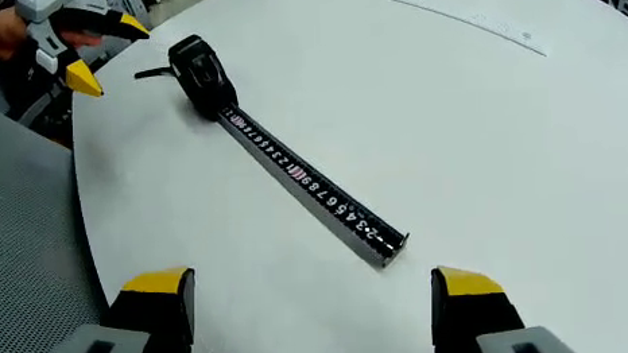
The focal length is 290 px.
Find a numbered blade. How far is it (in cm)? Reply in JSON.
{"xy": [345, 217], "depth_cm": 19.6}
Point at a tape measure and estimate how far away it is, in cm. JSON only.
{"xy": [196, 66], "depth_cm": 28.1}
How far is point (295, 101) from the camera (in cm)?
31.0
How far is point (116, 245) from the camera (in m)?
0.225
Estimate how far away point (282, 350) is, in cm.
15.4
